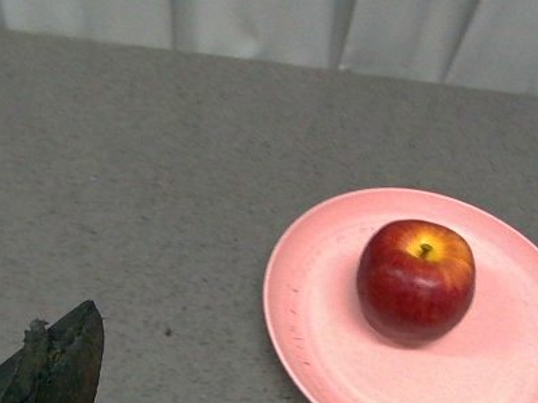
From the camera's view, to sweep the apple at (417, 267) away from the gripper, do you sweep to the right?
Answer: yes
Which border of the image, right or left, is nearer to the plate at (468, 402)?
Answer: right
